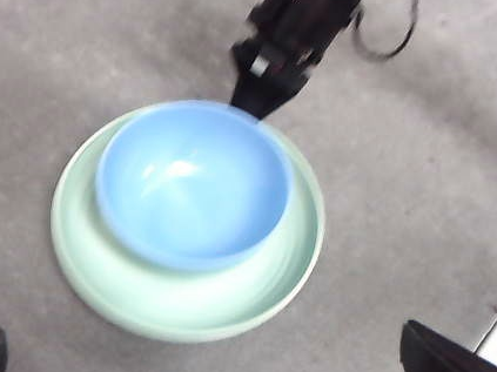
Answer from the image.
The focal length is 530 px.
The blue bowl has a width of 14.0 cm.
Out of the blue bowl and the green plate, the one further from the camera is the blue bowl.
